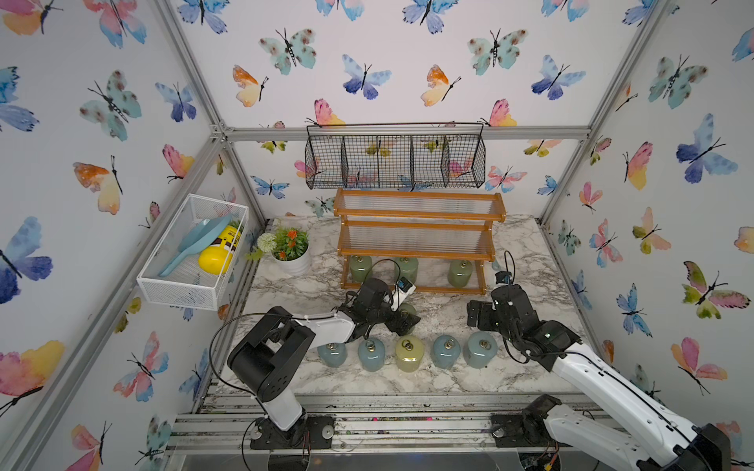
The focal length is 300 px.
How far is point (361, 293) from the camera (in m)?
0.73
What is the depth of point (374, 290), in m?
0.71
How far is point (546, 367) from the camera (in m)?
0.55
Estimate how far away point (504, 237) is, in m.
1.19
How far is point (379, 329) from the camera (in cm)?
93.7
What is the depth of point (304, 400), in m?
0.82
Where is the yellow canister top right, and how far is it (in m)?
(409, 350), 0.801 m
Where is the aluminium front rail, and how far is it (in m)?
(413, 422), 0.774 m
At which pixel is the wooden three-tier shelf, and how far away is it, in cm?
(443, 241), 116.5 cm
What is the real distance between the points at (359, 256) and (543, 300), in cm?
64.1
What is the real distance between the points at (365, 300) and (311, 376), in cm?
31.5
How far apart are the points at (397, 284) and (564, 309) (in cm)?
60.5
